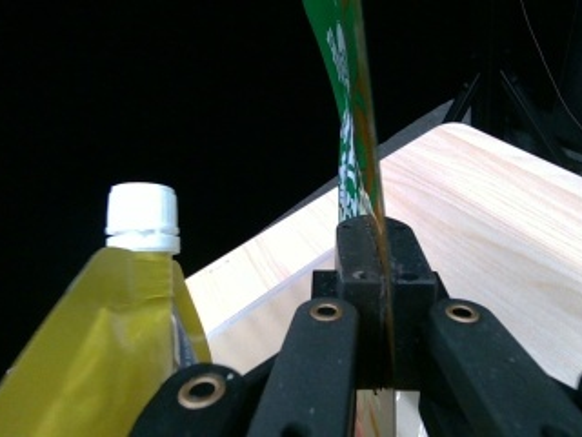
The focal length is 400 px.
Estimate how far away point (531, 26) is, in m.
1.111
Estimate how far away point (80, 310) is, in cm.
8.4
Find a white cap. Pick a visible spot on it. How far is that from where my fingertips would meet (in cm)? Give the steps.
Where the fingertips would meet: at (362, 242), depth ≈ 11.2 cm
White cap: at (142, 223), depth ≈ 11.7 cm
Ahead = object depth - fingertip depth = 11.7 - 11.2 = 0.5 cm
Right of the fingertips ≈ -6.4 cm
Down from the fingertips ≈ -0.5 cm
Distance = √(ahead² + right² + down²) = √(0.5² + (-6.4)² + (-0.5)²) = 6.4 cm
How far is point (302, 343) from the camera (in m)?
0.064
